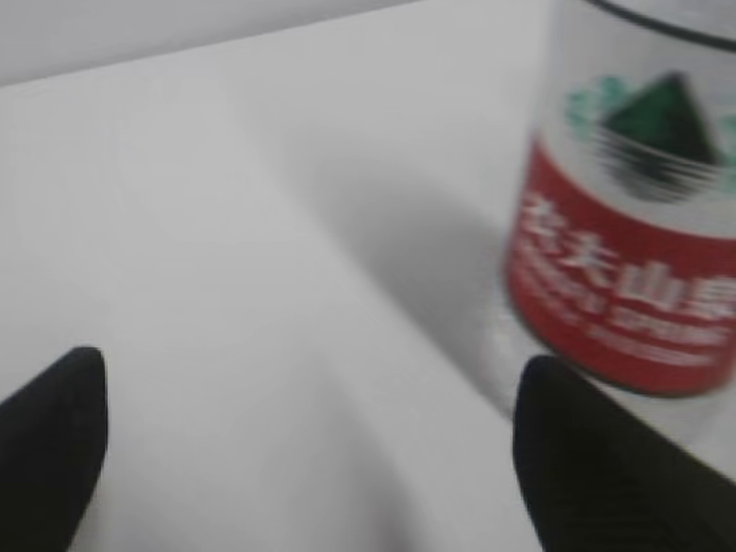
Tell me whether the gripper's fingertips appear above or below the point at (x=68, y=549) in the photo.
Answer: above
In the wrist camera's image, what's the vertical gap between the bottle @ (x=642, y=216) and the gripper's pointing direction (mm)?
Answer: up 25 mm
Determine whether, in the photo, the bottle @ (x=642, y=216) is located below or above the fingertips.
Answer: above
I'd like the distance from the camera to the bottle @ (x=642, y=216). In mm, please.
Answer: 130 mm
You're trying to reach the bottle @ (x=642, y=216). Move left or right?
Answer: right
